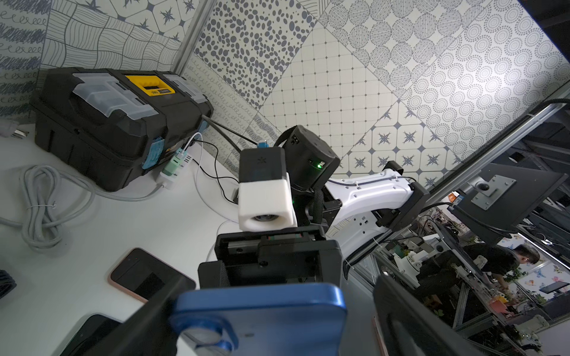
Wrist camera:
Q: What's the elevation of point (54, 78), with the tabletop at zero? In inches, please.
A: 6.6 inches
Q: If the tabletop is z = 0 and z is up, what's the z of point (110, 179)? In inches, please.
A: 1.7 inches
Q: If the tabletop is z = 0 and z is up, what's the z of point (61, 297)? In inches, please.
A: 0.0 inches
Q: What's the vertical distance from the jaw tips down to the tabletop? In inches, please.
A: 14.8 inches
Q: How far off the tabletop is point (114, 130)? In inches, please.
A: 6.1 inches
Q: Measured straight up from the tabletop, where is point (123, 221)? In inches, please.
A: 0.0 inches
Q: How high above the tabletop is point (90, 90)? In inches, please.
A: 7.2 inches
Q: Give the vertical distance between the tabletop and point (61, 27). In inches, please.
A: 8.2 inches
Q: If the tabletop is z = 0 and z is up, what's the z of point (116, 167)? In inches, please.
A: 3.2 inches
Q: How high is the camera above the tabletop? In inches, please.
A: 17.6 inches
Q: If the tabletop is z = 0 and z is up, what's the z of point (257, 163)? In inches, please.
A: 15.4 inches
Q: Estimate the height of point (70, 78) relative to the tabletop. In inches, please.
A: 7.1 inches
